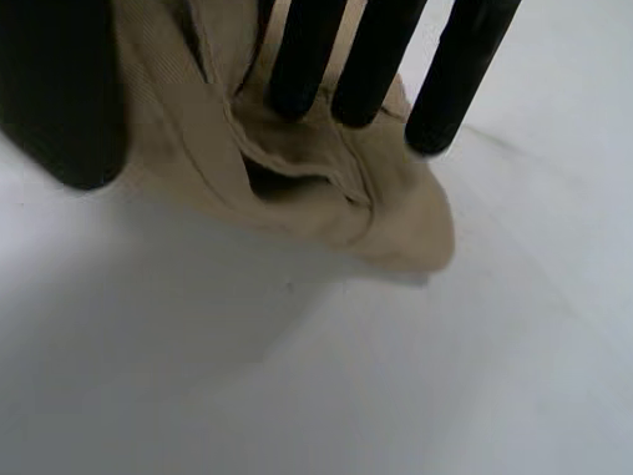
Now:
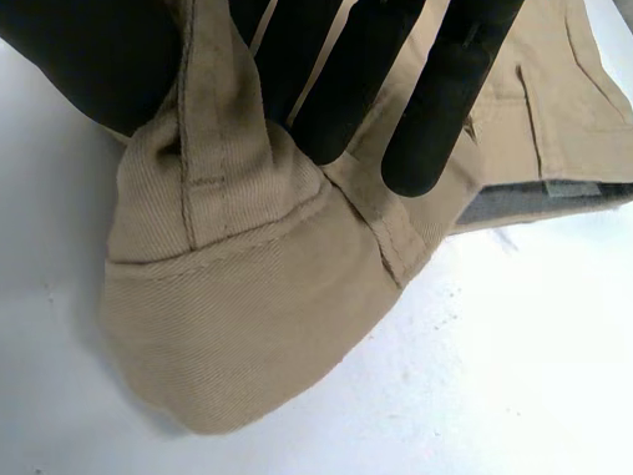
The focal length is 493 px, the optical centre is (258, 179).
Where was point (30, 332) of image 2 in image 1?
[38, 346]
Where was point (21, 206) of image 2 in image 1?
[5, 238]
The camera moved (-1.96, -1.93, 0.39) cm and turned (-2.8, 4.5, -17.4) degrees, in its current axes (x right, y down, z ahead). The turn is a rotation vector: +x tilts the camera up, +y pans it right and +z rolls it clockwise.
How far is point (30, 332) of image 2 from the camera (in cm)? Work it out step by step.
Match in image 1: (38, 346)
Lens distortion: small
Corrected for the turn = (38, 346) rotated by (2.8, -4.5, 17.4) degrees = (-45, 245)
Shift in y = 245 - 332 = -87 px
Pixels from centre = 245 - 179 = 66 px
Depth = (focal length * move down - pixels from centre * move ahead) / shift = (493 * (-1.93) - 66 * 0.39) / (-87) = (-951.49 - 25.74) / (-87) = -977.23 / (-87) = 11.2 cm
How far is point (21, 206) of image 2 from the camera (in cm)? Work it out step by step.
Match in image 1: (5, 238)
Lens distortion: small
Corrected for the turn = (5, 238) rotated by (2.8, -4.5, 17.4) degrees = (-48, 128)
Shift in y = 128 - 206 = -78 px
Pixels from centre = 128 - 179 = -51 px
Depth = (focal length * move down - pixels from centre * move ahead) / shift = (493 * (-1.93) - (-51) * 0.39) / (-78) = (-951.49 - (-19.89)) / (-78) = -931.6 / (-78) = 11.9 cm
